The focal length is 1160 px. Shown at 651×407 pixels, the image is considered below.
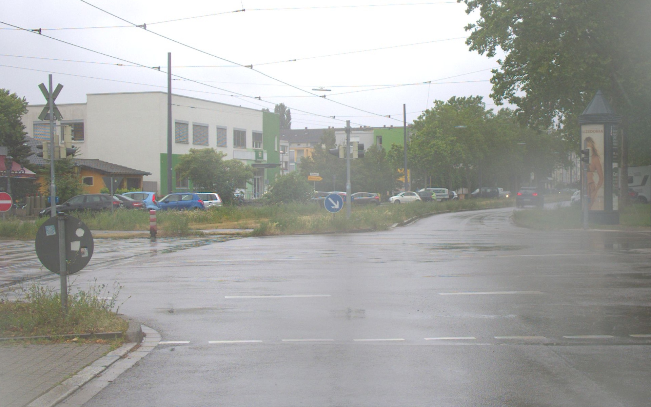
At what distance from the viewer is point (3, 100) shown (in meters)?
69.3

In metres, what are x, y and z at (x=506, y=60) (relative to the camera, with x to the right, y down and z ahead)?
(9.05, -6.80, 57.32)

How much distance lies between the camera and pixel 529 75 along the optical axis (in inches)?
2250

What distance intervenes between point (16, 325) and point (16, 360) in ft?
4.68

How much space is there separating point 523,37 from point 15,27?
42866mm

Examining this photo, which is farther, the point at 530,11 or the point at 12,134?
the point at 12,134

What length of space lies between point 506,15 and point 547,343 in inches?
1588

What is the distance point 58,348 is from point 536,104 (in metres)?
50.2

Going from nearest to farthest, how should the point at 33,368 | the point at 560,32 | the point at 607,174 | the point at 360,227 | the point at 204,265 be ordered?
1. the point at 33,368
2. the point at 204,265
3. the point at 360,227
4. the point at 607,174
5. the point at 560,32

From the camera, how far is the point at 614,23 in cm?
4898

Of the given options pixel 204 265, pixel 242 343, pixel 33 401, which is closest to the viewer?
pixel 33 401

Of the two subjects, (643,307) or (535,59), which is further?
(535,59)

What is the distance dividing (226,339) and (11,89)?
6259cm

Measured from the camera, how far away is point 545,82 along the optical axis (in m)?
57.4

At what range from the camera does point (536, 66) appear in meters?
51.9

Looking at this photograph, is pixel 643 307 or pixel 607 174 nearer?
pixel 643 307

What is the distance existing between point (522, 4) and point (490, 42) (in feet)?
7.41

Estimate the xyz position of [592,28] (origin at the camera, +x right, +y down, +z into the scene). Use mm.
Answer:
(11189, -7051, 48328)

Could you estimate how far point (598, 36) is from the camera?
53.2 m

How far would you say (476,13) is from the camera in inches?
2155

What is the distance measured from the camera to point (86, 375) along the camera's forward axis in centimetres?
919

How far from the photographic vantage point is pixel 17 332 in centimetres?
1105

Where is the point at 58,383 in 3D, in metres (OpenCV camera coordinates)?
(-1.98, 1.36, 8.67)
